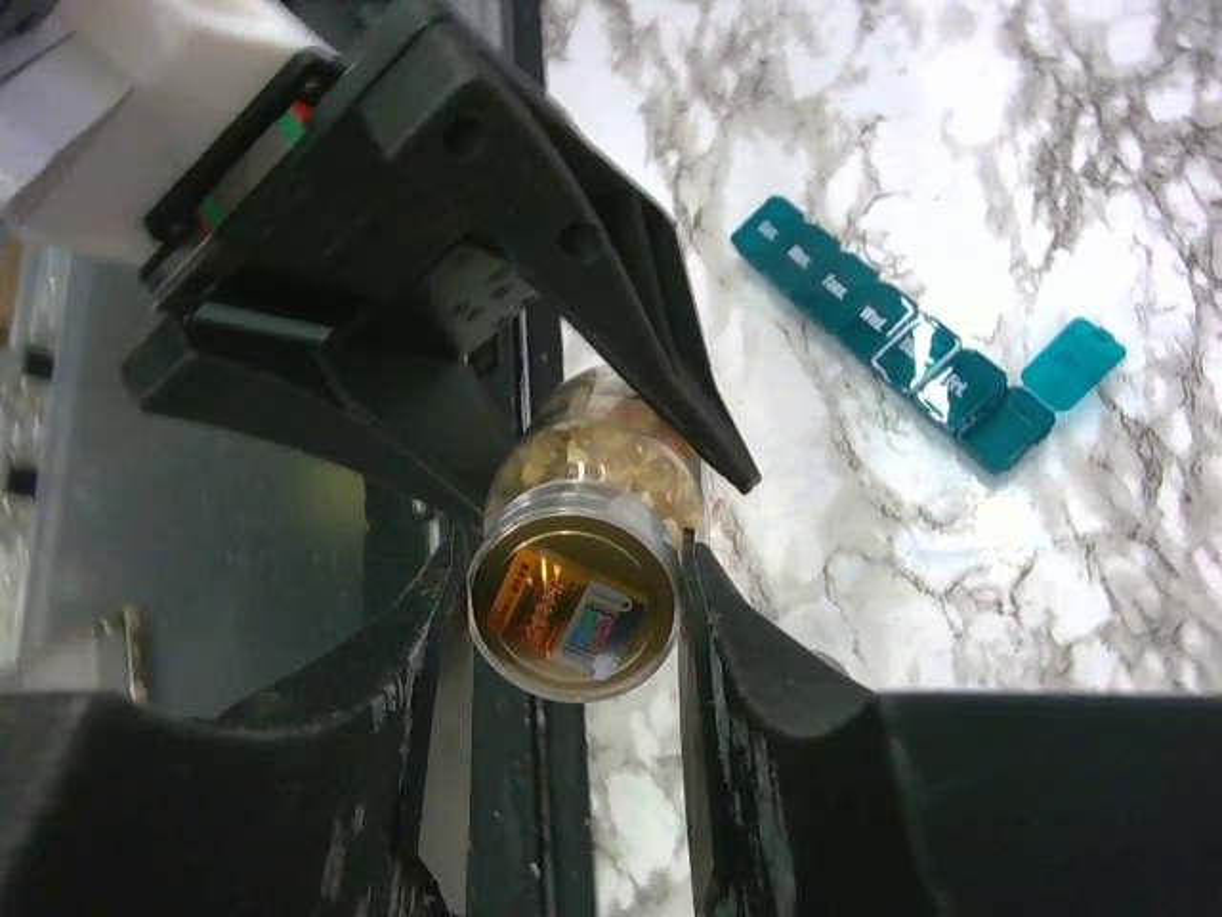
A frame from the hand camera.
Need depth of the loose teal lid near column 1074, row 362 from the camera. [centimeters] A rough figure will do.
Roughly 35 centimeters from the viewpoint.
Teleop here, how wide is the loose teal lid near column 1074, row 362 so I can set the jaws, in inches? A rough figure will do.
I'd put it at 1 inch.
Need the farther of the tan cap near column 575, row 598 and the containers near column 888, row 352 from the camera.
That's the containers.
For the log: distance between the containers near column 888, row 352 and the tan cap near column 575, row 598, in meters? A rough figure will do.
I get 0.31 meters.
